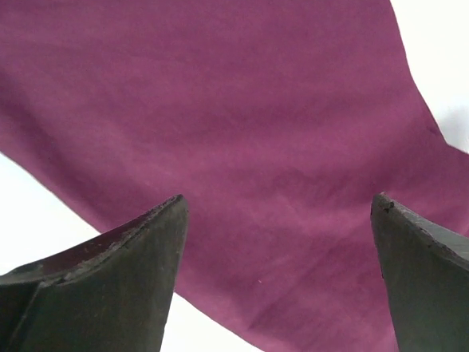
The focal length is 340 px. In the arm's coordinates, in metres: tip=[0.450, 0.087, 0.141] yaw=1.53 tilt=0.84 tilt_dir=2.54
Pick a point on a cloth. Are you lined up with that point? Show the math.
Cloth: at (206, 84)
Where the gripper would land if lowered vertically: (195, 158)
Offset right in the picture ≈ 0.012 m
Offset up in the picture ≈ 0.054 m
Picture right, in the arm's axes = (cos(yaw), sin(yaw)) = (cos(1.53), sin(1.53)) = (0.041, 0.999)
Picture up, in the arm's axes = (-sin(yaw), cos(yaw)) = (-0.999, 0.041)
Move = offset right · picture right + offset up · picture up = 0.012 · (0.041, 0.999) + 0.054 · (-0.999, 0.041) = (-0.053, 0.014) m
New position = tip + move = (0.450, 0.087) + (-0.053, 0.014) = (0.397, 0.101) m
Length of the move = √((-0.053)² + 0.014²) = 0.055 m
Lined up (within 0.02 m)? 0.055 ≥ 0.02, so no
